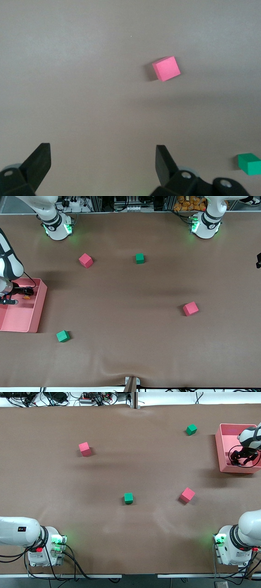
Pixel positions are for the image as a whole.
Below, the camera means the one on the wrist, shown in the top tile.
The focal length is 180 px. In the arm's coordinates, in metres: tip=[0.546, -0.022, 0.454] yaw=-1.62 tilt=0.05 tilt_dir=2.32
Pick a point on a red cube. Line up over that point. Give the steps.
Red cube: pixel (167, 68)
Spot straight below the gripper: (116, 88)
Error right in the image ≈ 0.157 m
Error up in the image ≈ 0.069 m
Image right, in the arm's axes = (cos(yaw), sin(yaw)) = (cos(-1.62), sin(-1.62)) = (-0.049, -0.999)
Image up, in the arm's axes = (-sin(yaw), cos(yaw)) = (0.999, -0.049)
Move = error right × image right + error up × image up = 0.157 × (-0.049, -0.999) + 0.069 × (0.999, -0.049) = (0.061, -0.160) m
New position = tip + move = (0.546, -0.022) + (0.061, -0.160) = (0.607, -0.182) m
Length of the move = √(0.061² + (-0.160)²) = 0.171 m
Lined up to begin with (within 0.02 m)? 0.171 ≥ 0.02, so no
